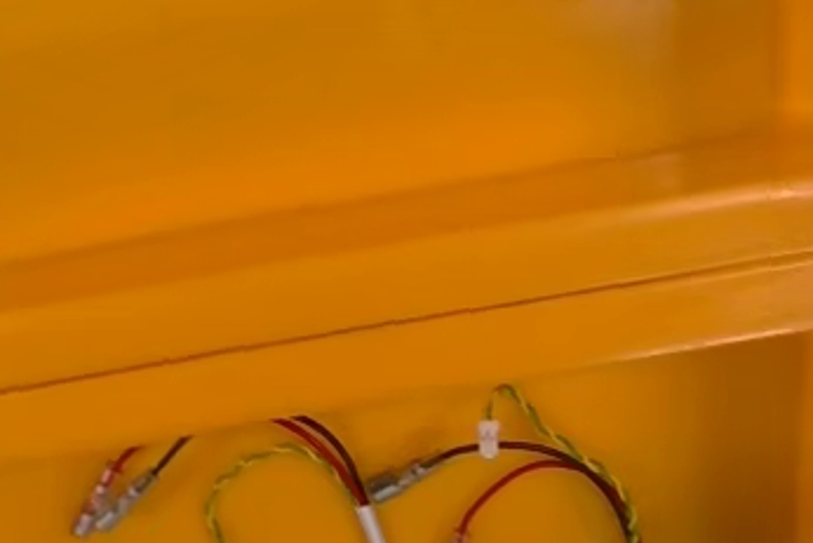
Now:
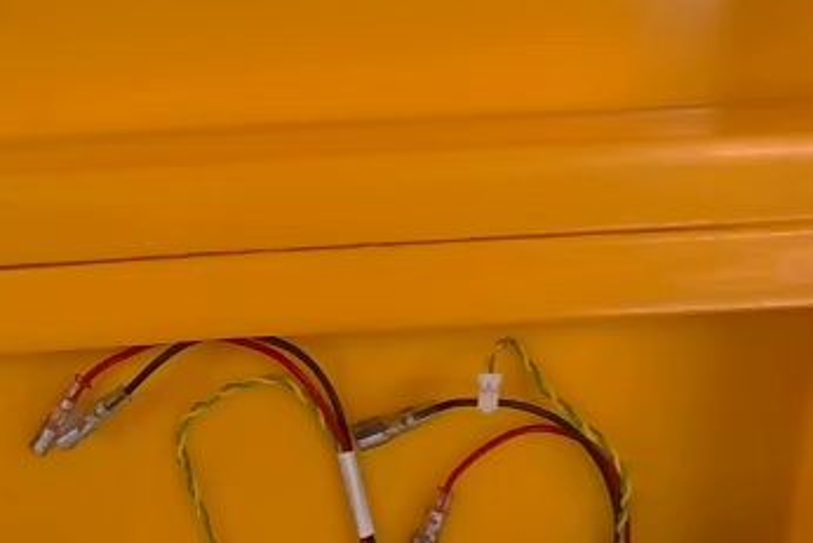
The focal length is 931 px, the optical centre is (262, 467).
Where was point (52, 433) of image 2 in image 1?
[90, 517]
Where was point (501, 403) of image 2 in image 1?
[502, 446]
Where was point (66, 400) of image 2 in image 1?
[100, 486]
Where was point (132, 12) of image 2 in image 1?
[124, 134]
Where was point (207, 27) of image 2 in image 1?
[193, 138]
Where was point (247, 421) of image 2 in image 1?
[269, 487]
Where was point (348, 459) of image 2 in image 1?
[366, 512]
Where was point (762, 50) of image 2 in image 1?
[707, 95]
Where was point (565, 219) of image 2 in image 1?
[528, 287]
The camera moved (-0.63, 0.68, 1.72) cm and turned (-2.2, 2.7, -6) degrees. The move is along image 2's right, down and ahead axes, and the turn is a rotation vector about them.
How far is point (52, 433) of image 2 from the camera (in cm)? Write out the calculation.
In image 1: (90, 517)
Lens distortion: small
With the camera's turn undone = (90, 517) rotated by (2.2, -2.7, 6) degrees = (42, 461)
Shift in y = 461 - 433 = 28 px
Pixels from centre = 461 - 467 = -6 px
Depth = (focal length · move down - pixels from centre · move ahead) / shift = (931 · 0.68 - (-6) · 1.72) / 28 = (633.08 - (-10.32)) / 28 = 643.4 / 28 = 23.0 cm
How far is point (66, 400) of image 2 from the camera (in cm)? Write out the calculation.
In image 1: (100, 486)
Lens distortion: small
With the camera's turn undone = (100, 486) rotated by (2.2, -2.7, 6) degrees = (55, 431)
Shift in y = 431 - 400 = 31 px
Pixels from centre = 431 - 467 = -36 px
Depth = (focal length · move down - pixels from centre · move ahead) / shift = (931 · 0.68 - (-36) · 1.72) / 31 = (633.08 - (-61.92)) / 31 = 695 / 31 = 22.4 cm
